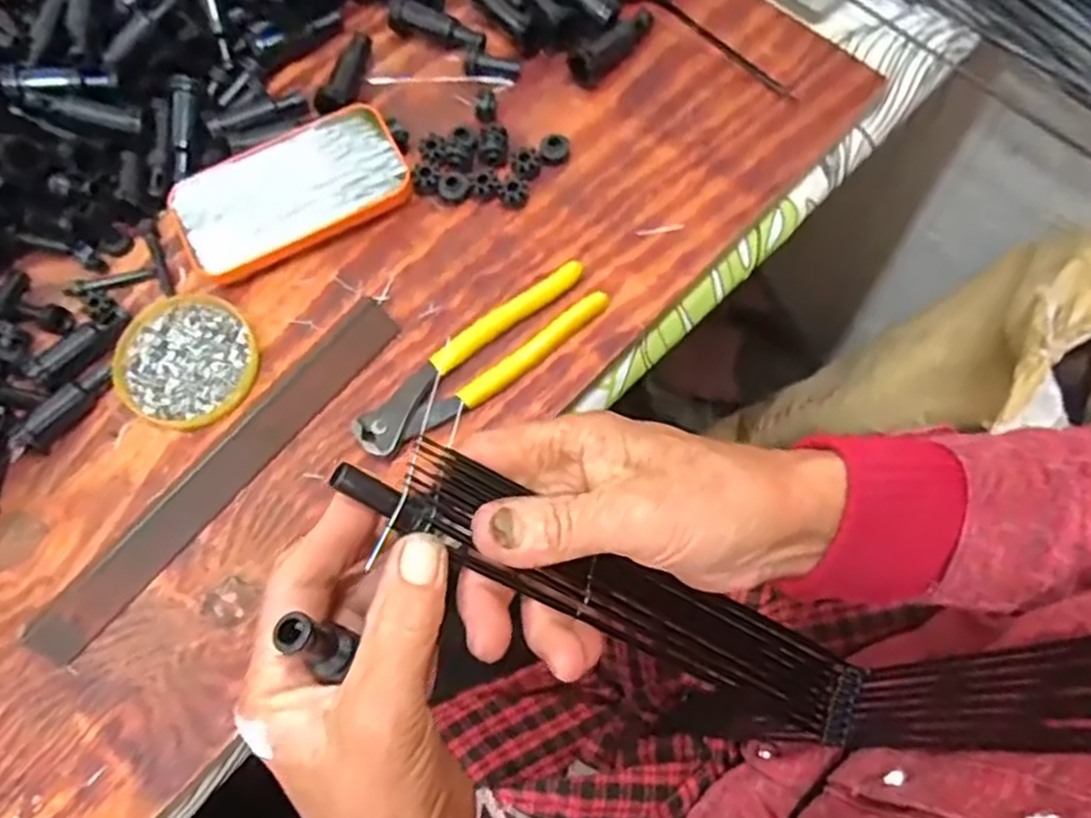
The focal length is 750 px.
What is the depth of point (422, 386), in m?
0.43
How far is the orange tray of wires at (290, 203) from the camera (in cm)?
47.6
